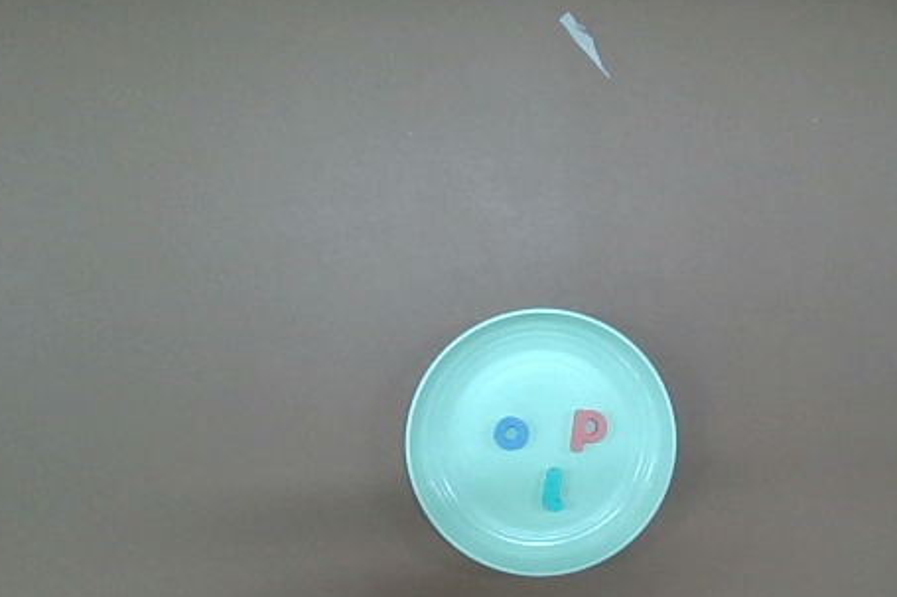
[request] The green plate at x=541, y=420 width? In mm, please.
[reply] Maybe 196 millimeters.
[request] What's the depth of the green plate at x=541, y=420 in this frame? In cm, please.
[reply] Its depth is about 57.8 centimeters.
